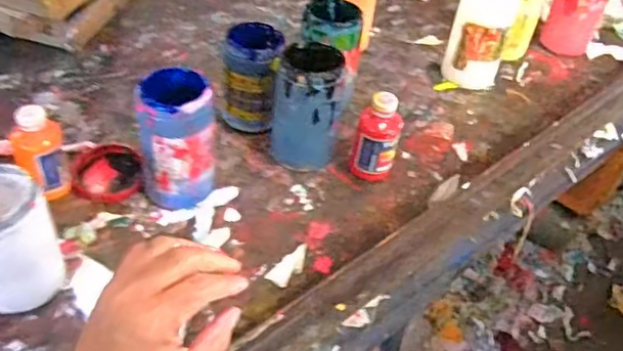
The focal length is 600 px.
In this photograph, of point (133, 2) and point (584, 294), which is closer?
point (133, 2)

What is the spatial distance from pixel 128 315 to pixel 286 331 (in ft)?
0.973

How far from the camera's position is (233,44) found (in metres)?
0.881

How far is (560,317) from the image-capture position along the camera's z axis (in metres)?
1.946

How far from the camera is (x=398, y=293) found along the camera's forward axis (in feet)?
2.909

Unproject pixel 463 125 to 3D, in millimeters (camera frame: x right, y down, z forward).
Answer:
(258, -85, 1025)

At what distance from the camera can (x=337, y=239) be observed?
803 mm

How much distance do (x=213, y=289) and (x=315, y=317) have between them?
0.290 metres

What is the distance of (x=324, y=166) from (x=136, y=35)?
533 millimetres

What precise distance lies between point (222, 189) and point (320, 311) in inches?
9.07

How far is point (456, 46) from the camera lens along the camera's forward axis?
1.076 meters

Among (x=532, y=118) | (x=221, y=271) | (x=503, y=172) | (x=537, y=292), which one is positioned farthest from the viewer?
(x=537, y=292)

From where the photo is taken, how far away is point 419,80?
1117 millimetres

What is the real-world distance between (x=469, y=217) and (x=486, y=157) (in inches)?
5.68

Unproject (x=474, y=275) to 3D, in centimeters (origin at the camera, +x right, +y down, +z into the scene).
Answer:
(52.3, 32.2, 196.3)

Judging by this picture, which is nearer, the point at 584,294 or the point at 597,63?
the point at 597,63

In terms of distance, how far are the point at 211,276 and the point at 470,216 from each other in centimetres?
51.6

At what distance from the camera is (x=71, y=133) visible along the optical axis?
90.0 cm

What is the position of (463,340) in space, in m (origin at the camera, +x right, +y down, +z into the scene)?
(0.448, 0.484, 1.801)

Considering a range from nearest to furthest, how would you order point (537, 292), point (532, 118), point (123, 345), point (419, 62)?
point (123, 345) → point (532, 118) → point (419, 62) → point (537, 292)

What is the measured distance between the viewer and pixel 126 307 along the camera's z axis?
1.372 feet

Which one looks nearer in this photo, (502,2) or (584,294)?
(502,2)

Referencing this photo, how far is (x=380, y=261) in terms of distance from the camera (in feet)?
2.516
